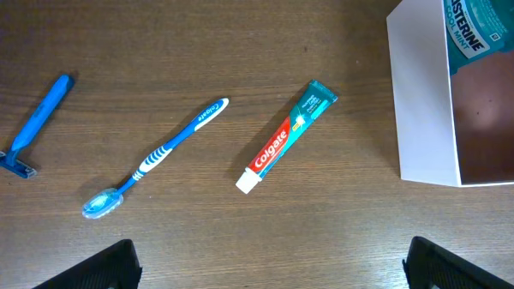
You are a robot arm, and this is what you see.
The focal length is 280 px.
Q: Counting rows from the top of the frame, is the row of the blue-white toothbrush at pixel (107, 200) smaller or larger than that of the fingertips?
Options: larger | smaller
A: smaller
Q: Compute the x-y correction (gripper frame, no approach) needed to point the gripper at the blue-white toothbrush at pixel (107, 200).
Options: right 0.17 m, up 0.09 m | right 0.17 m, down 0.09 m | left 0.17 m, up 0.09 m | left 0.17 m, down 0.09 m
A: left 0.17 m, down 0.09 m
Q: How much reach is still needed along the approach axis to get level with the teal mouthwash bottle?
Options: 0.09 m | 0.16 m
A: 0.16 m
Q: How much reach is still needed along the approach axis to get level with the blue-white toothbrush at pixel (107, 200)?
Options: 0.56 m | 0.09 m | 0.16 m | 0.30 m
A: 0.16 m
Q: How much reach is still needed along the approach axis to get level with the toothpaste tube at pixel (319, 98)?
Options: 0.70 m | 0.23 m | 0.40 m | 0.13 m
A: 0.23 m
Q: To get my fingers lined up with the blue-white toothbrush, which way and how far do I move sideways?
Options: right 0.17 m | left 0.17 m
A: left 0.17 m
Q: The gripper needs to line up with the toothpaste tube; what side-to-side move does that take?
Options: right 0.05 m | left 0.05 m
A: right 0.05 m
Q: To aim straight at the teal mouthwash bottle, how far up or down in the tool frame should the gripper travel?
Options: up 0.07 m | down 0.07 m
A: up 0.07 m
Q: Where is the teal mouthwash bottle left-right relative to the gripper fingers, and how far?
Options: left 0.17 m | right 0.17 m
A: right 0.17 m
